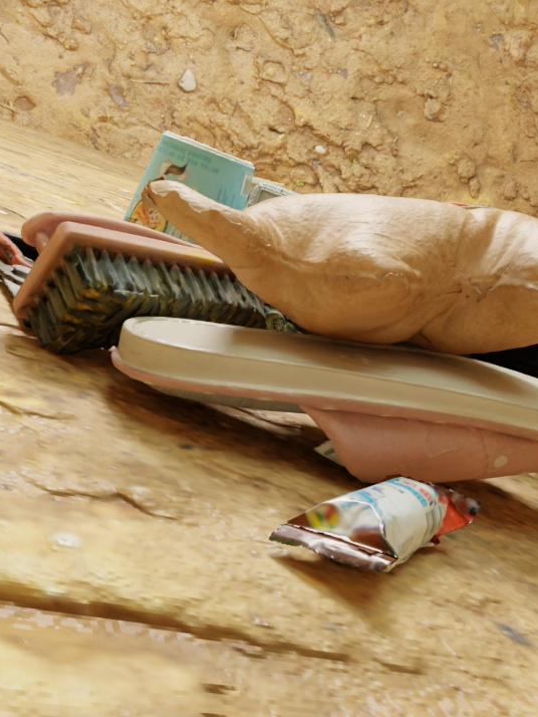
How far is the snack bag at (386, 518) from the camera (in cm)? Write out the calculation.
Edge pixels: (271, 538), (477, 503)
Real size ≈ 8.0 cm
Apparent size = √((477 - 271)² + (538 - 503)²) = 209 px
Focal length ≈ 910 px
Distance from the camera = focal length × real size / apparent size = 910 × 8.0 / 209 = 34.8 cm
